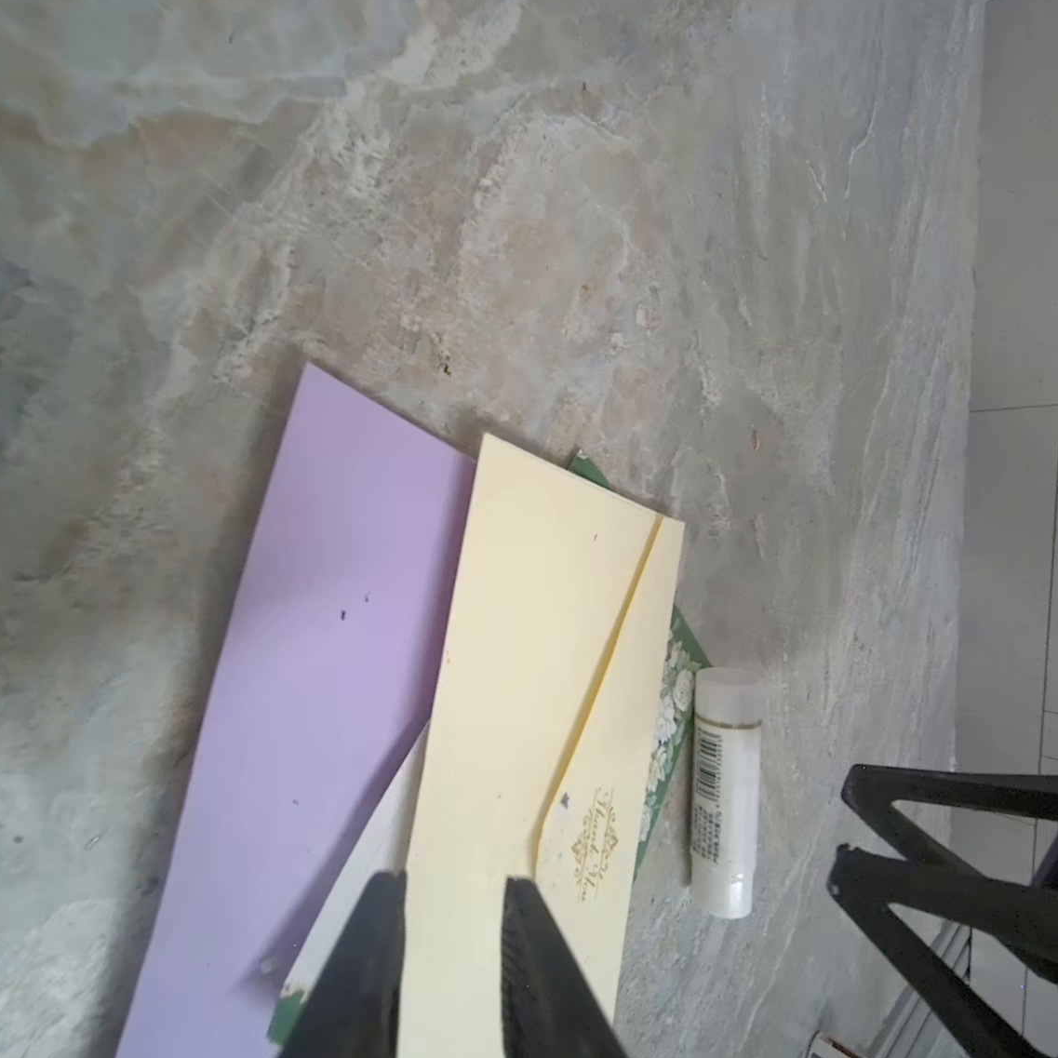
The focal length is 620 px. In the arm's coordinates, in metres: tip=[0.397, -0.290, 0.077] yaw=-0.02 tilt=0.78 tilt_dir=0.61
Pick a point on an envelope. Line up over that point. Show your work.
Envelope: at (512, 676)
Spot straight below the gripper: (274, 774)
Error right in the picture ≈ 0.067 m
Error up in the picture ≈ 0.013 m
Picture right, in the arm's axes = (cos(yaw), sin(yaw)) = (cos(-0.02), sin(-0.02)) = (1.000, -0.020)
Picture up, in the arm's axes = (-sin(yaw), cos(yaw)) = (0.020, 1.000)
Move = error right × picture right + error up × picture up = 0.067 × (1.000, -0.020) + 0.013 × (0.020, 1.000) = (0.067, 0.012) m
Target = tip + move = (0.397, -0.290) + (0.067, 0.012) = (0.464, -0.278) m
Distance to move = √(0.067² + 0.012²) = 0.068 m
Lined up already (within 0.02 m)? 0.068 ≥ 0.02, so no
